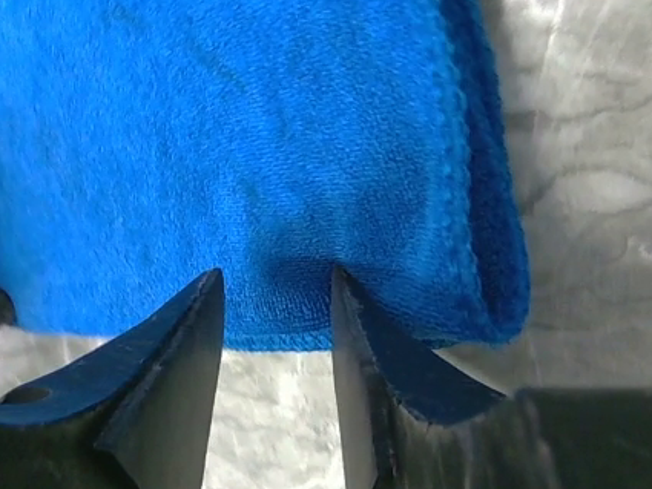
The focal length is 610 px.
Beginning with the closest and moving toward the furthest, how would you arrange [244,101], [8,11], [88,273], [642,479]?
1. [642,479]
2. [244,101]
3. [8,11]
4. [88,273]

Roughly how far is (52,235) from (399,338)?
181 mm

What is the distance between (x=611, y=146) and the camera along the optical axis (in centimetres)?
10.3

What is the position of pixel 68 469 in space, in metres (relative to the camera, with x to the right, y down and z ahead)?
(-0.024, 0.021, 0.055)

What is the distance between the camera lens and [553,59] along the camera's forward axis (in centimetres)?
10.3

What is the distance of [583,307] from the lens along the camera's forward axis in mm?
118

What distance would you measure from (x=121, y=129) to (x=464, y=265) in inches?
4.43

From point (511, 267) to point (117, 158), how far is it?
12.5 cm

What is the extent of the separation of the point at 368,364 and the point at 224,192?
8.2cm

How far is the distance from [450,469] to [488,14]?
0.277 ft

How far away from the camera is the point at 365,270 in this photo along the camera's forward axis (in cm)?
13.9

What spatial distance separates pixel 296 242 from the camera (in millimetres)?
150

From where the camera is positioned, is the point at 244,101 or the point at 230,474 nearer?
the point at 244,101

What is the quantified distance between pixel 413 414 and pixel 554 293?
0.218 ft

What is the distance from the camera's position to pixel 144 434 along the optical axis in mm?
80

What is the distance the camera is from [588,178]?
10.8cm

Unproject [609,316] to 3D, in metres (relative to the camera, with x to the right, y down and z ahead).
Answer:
(0.053, 0.013, 0.115)

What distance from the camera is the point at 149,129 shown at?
0.17 metres

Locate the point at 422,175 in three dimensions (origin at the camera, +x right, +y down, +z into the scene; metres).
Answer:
(0.019, -0.014, 0.120)

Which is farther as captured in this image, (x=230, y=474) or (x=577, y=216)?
(x=230, y=474)

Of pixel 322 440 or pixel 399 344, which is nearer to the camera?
pixel 399 344

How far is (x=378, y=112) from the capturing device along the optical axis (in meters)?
0.12

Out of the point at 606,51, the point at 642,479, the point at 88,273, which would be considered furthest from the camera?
the point at 88,273
